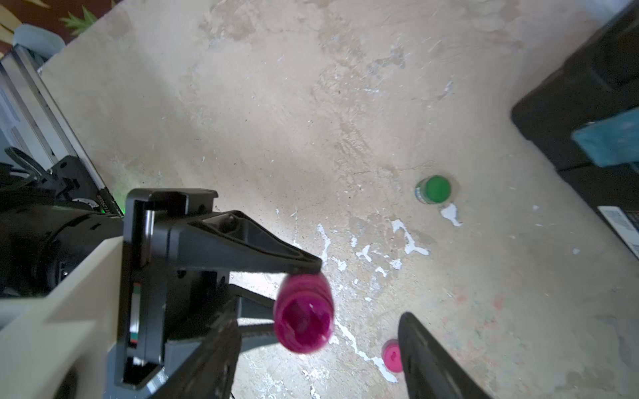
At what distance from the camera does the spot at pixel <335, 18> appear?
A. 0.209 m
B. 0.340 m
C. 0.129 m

B

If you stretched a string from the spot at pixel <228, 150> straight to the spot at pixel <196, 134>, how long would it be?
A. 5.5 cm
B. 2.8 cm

A

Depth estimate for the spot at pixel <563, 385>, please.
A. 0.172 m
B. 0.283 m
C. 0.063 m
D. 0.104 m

B

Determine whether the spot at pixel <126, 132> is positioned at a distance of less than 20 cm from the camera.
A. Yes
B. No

B

